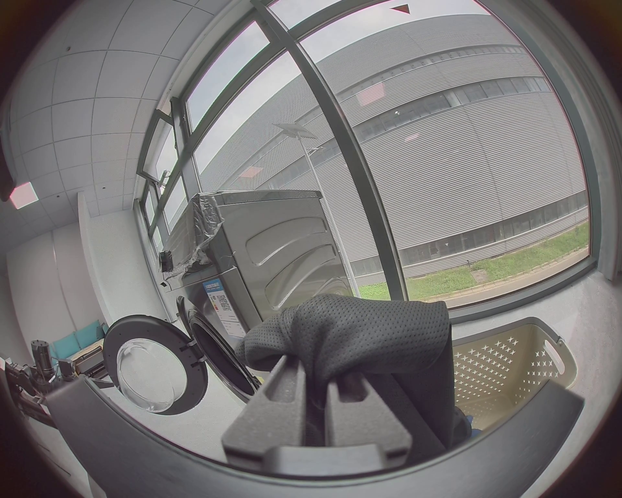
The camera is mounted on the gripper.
the spot at [292, 220] observed depth (centimetres): 37.8
range the spot at [321, 153] to the spot at [293, 226] (centimetres): 64.1
the spot at [395, 236] camera depth (centimetres): 80.2
the spot at [394, 245] range from camera (centimetres): 77.4
